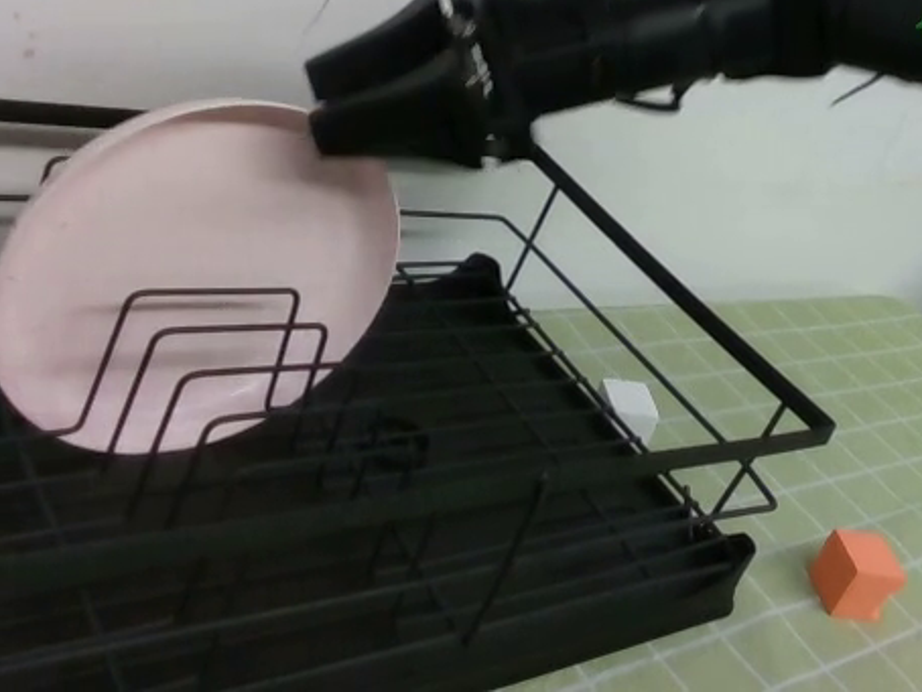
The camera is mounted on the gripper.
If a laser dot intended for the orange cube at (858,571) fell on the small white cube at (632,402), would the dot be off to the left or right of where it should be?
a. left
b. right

a

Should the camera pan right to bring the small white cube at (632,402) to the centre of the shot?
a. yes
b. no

a

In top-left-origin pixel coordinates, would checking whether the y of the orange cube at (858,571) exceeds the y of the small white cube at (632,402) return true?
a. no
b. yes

b

